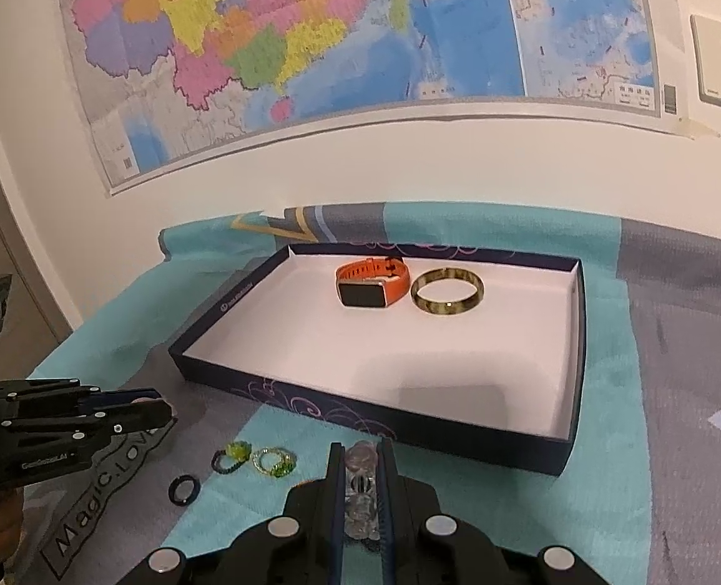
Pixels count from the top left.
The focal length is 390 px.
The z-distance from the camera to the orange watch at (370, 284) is 31.6 cm.
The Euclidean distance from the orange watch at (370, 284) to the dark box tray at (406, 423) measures 14.7 cm.
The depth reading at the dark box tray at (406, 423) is 19.2 cm.
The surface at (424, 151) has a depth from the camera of 39.0 cm.
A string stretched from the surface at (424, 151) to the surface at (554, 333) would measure 23.6 cm.
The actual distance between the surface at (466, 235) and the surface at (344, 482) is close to 34.0 cm.
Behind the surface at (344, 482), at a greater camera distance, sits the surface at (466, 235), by 29.9 cm.
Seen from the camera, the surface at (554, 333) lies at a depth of 25.7 cm.
